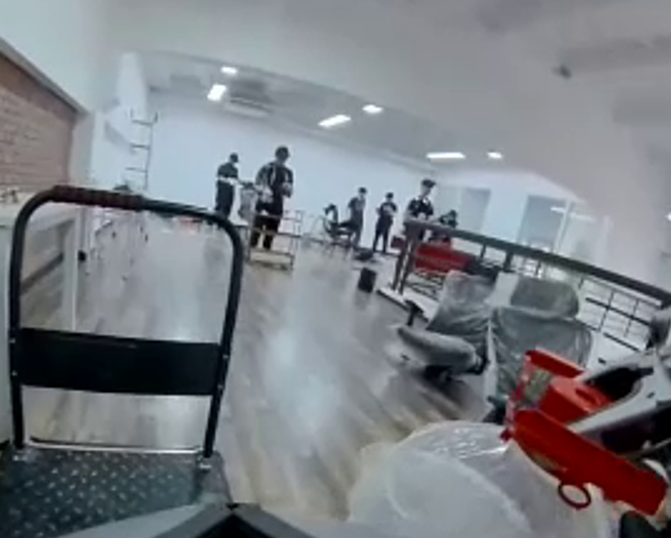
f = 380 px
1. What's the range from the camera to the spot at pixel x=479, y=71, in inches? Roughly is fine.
about 169 in
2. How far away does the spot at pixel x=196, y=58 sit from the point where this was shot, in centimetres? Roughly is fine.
about 323 cm
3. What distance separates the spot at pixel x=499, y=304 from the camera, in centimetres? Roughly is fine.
about 175 cm
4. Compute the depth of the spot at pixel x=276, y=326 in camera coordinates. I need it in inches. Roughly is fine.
about 105 in
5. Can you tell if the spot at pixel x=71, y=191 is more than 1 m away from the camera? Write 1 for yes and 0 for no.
0
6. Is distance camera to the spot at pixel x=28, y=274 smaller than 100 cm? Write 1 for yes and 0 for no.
0
